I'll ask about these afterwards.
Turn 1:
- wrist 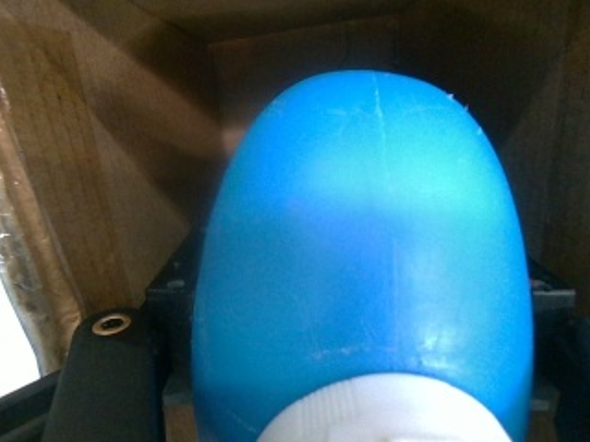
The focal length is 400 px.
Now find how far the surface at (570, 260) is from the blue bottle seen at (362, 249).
around 0.045 m
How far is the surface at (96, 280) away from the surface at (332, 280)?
around 0.043 m
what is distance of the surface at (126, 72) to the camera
around 0.100 m
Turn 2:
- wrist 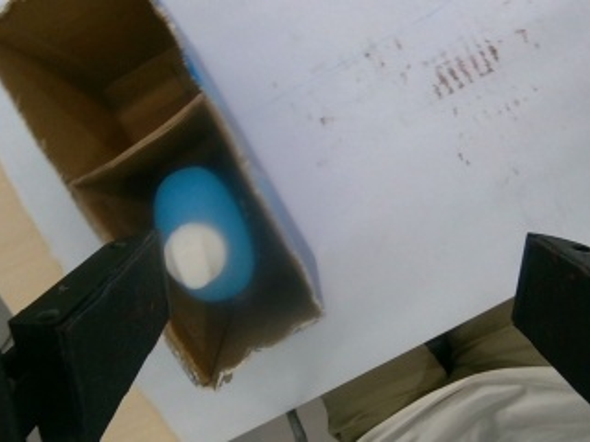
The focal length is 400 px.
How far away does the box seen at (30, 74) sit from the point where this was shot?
around 0.275 m
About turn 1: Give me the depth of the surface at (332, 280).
around 0.060 m
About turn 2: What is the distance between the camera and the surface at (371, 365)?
around 0.443 m
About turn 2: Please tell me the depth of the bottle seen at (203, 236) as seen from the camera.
around 0.219 m
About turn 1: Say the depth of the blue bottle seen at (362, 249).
around 0.060 m
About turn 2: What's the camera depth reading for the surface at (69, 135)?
around 0.281 m
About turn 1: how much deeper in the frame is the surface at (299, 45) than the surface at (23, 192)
around 0.141 m
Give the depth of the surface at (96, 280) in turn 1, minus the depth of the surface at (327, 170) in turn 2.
-0.344 m
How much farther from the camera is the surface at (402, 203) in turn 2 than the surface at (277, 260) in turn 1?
0.359 m
